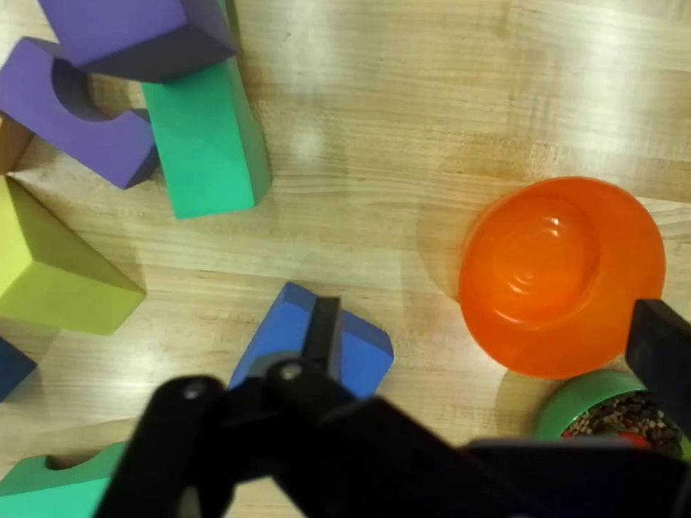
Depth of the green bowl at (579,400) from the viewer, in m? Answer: The green bowl at (579,400) sits about 0.324 metres away.
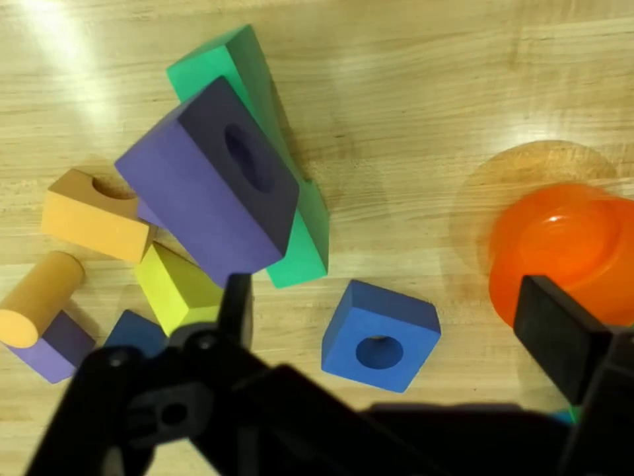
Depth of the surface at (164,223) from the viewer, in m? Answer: The surface at (164,223) sits about 0.206 metres away.
